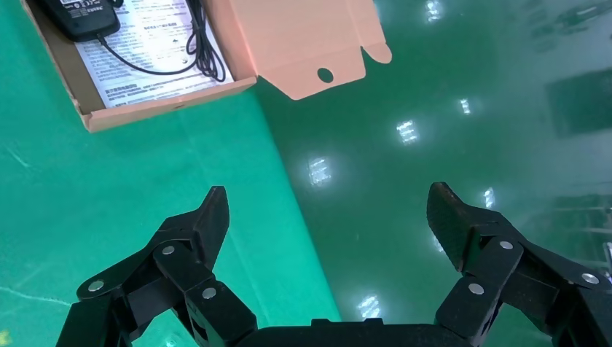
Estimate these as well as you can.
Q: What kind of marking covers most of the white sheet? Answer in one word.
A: Text
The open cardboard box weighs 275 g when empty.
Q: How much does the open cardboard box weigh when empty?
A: The open cardboard box weighs 275 g when empty.
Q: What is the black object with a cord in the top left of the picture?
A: A power adapter
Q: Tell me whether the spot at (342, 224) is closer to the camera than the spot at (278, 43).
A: no
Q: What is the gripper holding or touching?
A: Nothing
